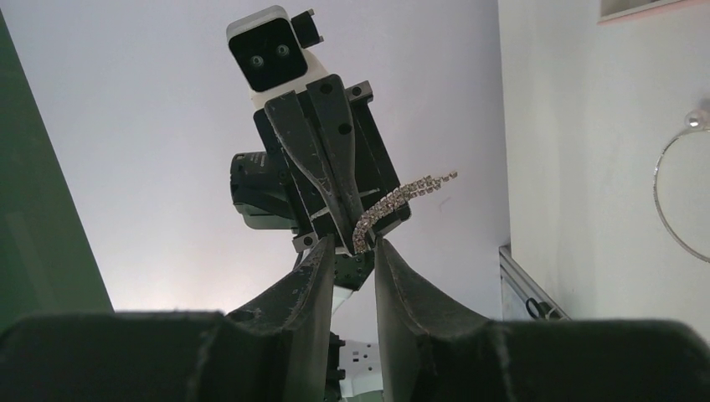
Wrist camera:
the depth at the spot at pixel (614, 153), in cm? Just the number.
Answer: 38.2
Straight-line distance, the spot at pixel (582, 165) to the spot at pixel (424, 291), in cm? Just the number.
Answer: 44.5
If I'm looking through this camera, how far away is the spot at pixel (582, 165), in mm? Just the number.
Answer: 445
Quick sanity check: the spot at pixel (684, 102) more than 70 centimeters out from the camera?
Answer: no
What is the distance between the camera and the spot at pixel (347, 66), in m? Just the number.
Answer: 0.720
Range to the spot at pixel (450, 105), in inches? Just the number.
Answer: 28.9
